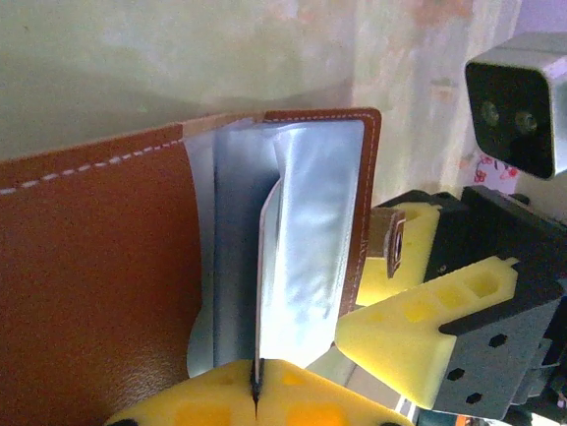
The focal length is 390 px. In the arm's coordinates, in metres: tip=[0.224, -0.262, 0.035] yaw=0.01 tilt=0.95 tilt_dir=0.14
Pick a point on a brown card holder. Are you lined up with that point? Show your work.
Brown card holder: at (67, 296)
Where the gripper would land, going straight down: (195, 325)
Error right in the image ≈ -0.034 m
Error up in the image ≈ 0.027 m
Image right, in the arm's axes = (cos(yaw), sin(yaw)) = (cos(0.01), sin(0.01)) = (1.000, 0.010)
Image up, in the arm's axes = (-sin(yaw), cos(yaw)) = (-0.010, 1.000)
Move = error right * image right + error up * image up = -0.034 * (1.000, 0.010) + 0.027 * (-0.010, 1.000) = (-0.034, 0.027) m
Target = tip + move = (0.224, -0.262) + (-0.034, 0.027) = (0.190, -0.235) m
Distance to move = sqrt((-0.034)^2 + 0.027^2) = 0.043 m
Lined up (within 0.02 m)? 0.043 >= 0.02, so no
